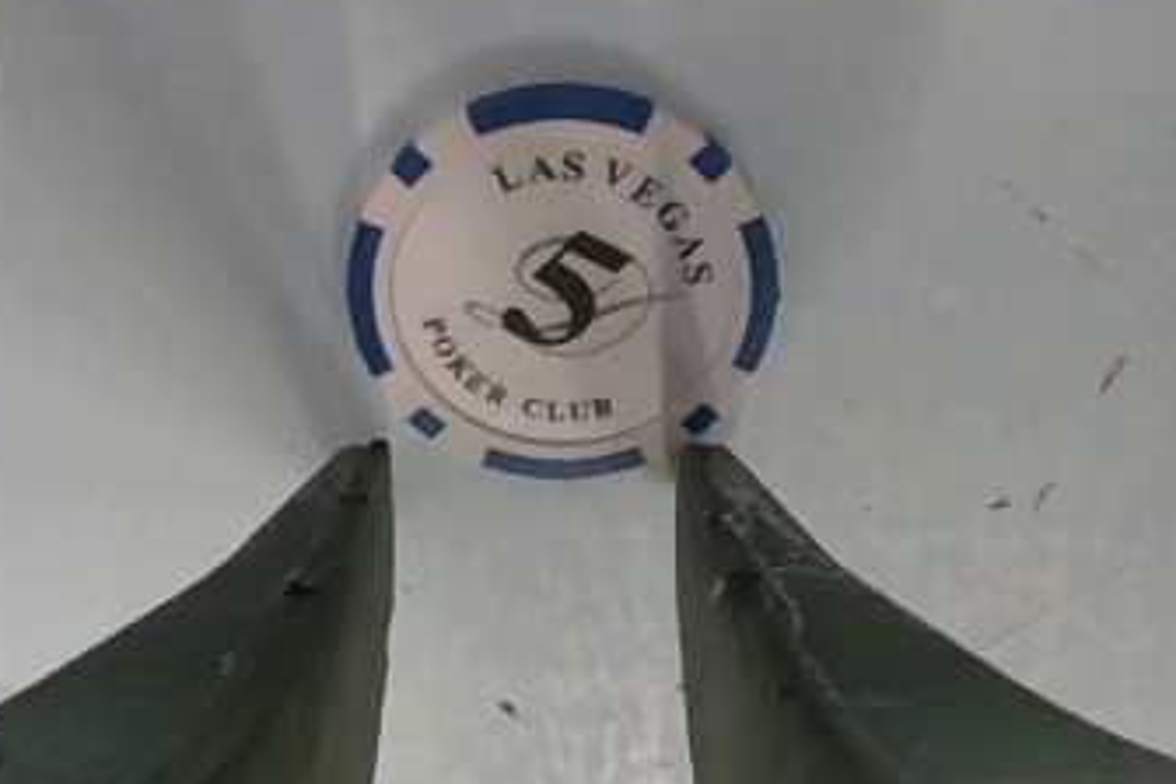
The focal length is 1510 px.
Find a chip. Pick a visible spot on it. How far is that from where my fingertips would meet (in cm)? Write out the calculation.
Where the fingertips would meet: at (529, 482), depth ≈ 14.9 cm
Chip: at (561, 243), depth ≈ 13.9 cm
Forward = object depth − fingertip depth = 13.9 − 14.9 = -1.0 cm
Right of the fingertips ≈ 0.3 cm
Down from the fingertips ≈ -2.3 cm
Total distance = √(forward² + right² + down²) = √((-1.0)² + 0.3² + (-2.3)²) = 2.5 cm
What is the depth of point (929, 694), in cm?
8.5
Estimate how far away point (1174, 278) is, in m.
0.142
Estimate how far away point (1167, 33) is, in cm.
13.2
